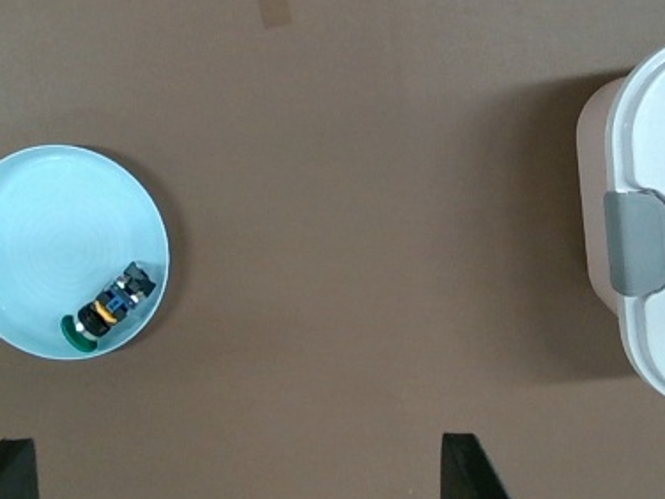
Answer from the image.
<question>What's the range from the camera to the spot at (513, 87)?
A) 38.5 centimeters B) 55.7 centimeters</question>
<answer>B</answer>
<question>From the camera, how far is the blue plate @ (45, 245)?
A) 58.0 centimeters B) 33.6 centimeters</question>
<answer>A</answer>
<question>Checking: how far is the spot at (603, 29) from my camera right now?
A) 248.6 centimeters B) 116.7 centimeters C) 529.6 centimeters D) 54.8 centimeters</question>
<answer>D</answer>
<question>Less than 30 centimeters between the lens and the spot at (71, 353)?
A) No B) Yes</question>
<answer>A</answer>
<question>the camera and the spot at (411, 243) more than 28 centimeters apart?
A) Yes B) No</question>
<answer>A</answer>
